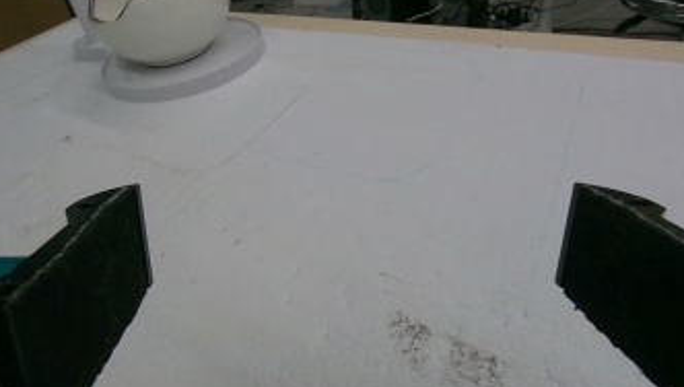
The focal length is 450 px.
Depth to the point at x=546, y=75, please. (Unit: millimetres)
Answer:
About 347 millimetres
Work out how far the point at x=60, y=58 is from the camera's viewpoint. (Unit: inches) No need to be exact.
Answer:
About 20 inches
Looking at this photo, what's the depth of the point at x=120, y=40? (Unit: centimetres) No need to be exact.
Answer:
About 38 centimetres
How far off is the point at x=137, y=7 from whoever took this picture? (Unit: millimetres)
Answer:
About 356 millimetres
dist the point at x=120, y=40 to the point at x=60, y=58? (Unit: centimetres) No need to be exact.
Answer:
About 20 centimetres
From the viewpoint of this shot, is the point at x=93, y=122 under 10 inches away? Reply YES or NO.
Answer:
NO
